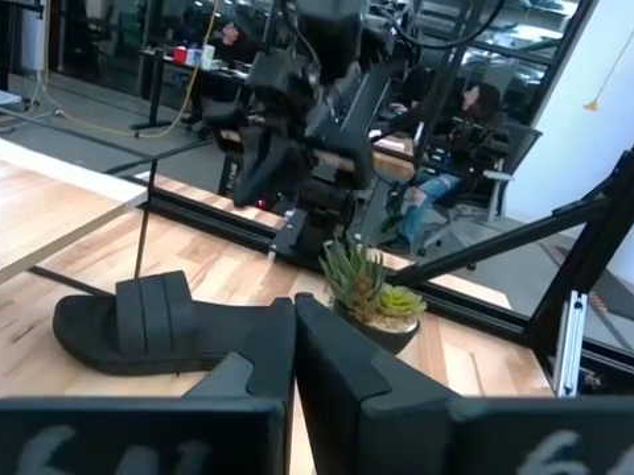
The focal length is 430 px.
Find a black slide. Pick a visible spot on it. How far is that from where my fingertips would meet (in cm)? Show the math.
Where the fingertips would meet: pixel (297, 316), depth ≈ 11.0 cm
Black slide: pixel (141, 331), depth ≈ 40.5 cm
Ahead = object depth − fingertip depth = 40.5 − 11.0 = 29.5 cm
Right of the fingertips ≈ -12.0 cm
Down from the fingertips ≈ 6.7 cm
Total distance = √(ahead² + right² + down²) = √(29.5² + (-12.0)² + 6.7²) = 32.5 cm
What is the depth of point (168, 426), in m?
0.034
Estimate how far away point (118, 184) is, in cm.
44.2
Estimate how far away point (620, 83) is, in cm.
358.5
